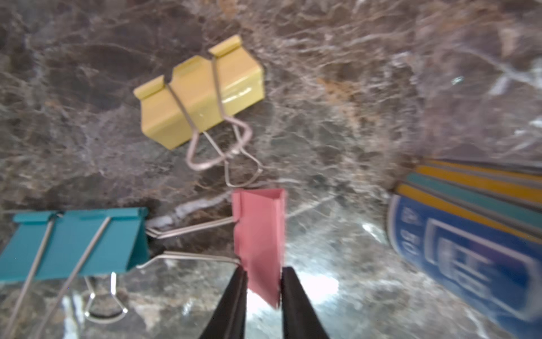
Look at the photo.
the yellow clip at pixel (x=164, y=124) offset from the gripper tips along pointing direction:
0.8 centimeters
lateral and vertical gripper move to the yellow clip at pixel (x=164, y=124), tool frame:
3.7 centimeters left / 7.0 centimeters up
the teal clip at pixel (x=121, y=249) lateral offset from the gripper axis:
6.2 centimeters left
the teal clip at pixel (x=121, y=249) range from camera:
8.2 centimeters
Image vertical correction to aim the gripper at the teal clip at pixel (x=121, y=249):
up
